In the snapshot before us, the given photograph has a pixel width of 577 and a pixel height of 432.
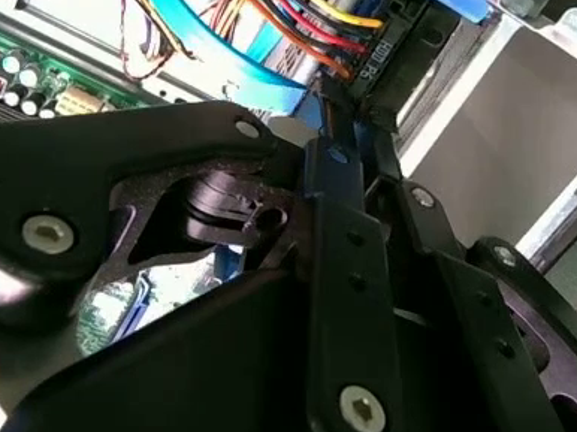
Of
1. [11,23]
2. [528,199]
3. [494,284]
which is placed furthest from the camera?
[11,23]

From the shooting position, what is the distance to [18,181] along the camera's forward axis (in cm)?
7.5

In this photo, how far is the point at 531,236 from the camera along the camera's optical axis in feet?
0.55

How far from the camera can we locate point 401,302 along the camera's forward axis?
0.11 meters

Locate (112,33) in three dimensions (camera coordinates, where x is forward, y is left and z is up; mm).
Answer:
(290, 88, 91)

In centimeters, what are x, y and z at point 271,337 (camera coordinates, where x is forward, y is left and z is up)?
(8.1, 0.2, -1.6)

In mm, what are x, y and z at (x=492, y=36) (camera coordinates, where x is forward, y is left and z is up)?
(150, -54, 47)

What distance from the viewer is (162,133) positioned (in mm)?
97

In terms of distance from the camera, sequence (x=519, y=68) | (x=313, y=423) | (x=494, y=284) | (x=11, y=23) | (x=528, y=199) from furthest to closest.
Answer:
(x=11, y=23) → (x=519, y=68) → (x=528, y=199) → (x=494, y=284) → (x=313, y=423)

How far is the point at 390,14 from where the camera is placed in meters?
0.15

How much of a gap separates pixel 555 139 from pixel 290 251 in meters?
0.14

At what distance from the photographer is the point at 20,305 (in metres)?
0.07

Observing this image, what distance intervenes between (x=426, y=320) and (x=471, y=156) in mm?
177

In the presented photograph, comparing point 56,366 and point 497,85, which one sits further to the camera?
point 497,85

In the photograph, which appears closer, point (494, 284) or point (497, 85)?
point (494, 284)

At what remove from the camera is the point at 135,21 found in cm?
28.4

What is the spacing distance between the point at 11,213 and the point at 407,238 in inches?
2.75

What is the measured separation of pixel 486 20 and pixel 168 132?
9.7cm

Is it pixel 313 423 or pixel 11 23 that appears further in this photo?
pixel 11 23

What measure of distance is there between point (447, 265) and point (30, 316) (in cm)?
6.5

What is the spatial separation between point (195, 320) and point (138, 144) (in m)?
0.03

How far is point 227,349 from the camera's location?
7.6 cm

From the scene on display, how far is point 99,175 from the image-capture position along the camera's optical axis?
8.2cm
